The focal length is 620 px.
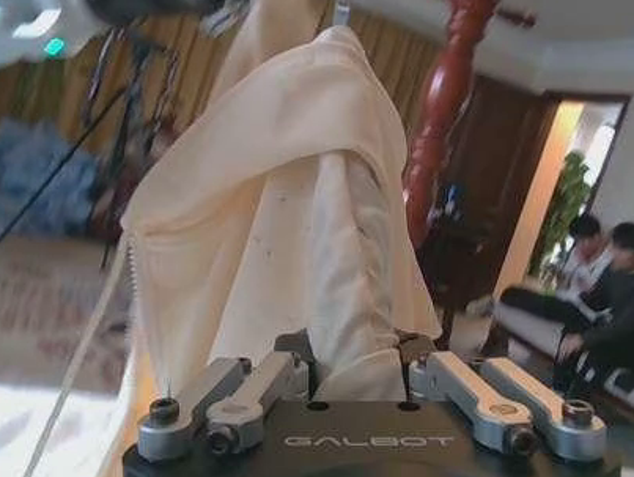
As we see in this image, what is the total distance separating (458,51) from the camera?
1057mm

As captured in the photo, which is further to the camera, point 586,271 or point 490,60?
point 490,60

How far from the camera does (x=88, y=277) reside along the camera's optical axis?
3250mm

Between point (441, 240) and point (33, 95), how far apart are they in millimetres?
2972

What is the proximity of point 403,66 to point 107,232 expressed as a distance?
315.0 centimetres

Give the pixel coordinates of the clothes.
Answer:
(280,218)

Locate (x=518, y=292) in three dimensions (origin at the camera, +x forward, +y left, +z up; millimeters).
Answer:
(4154, -1354, -358)

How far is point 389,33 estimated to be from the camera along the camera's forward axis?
215.03 inches

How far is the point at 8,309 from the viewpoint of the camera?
2553 mm

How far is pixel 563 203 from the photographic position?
5.942 m

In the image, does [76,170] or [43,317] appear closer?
[43,317]

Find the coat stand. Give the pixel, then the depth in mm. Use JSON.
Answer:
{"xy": [468, 29], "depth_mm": 1051}

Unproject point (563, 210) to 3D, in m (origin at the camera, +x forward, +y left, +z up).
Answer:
(5.917, -2.384, 0.276)

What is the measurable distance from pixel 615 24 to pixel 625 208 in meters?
1.326

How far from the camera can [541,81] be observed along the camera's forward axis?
5.450 meters

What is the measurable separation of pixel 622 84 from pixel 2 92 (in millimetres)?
4547

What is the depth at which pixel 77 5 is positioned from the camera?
467 mm

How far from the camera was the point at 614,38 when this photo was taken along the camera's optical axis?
463.0 cm
